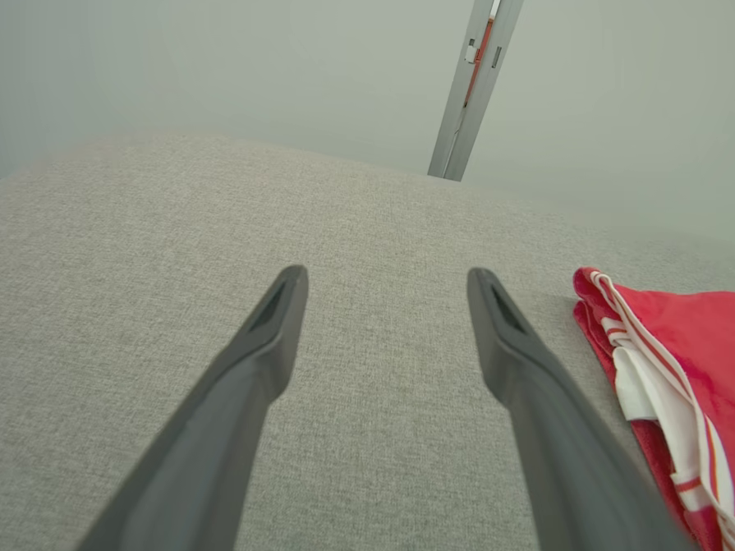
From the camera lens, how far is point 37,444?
6.64 inches

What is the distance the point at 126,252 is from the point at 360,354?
0.557 feet

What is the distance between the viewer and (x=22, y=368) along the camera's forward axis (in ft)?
0.631

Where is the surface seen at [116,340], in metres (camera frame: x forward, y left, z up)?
(0.212, 0.132, -0.034)

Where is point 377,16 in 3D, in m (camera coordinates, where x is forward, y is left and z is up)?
(0.643, -0.017, 0.431)

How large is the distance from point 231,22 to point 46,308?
2.033ft

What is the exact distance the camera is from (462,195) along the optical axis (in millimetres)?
434

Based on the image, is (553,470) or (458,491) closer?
(553,470)

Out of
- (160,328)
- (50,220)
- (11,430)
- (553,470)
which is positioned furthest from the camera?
(50,220)

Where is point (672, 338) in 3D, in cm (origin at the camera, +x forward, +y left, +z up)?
(23.3, -18.2, -3.8)

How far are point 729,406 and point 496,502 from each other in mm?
141

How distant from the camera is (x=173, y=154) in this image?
39.9 cm

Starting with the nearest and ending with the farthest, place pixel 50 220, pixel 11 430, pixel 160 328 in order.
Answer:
pixel 11 430 < pixel 160 328 < pixel 50 220

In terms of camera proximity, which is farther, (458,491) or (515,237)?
(515,237)

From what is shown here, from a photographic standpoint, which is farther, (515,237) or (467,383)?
(515,237)

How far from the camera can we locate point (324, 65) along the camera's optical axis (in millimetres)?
688

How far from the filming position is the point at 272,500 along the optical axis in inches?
6.77

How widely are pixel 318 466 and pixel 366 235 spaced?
0.185 metres

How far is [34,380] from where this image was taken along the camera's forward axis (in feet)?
0.618

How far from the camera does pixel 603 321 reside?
0.257 meters

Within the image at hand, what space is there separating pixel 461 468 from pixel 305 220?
214mm

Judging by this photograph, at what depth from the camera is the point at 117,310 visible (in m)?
0.226

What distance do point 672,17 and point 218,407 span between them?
0.907m
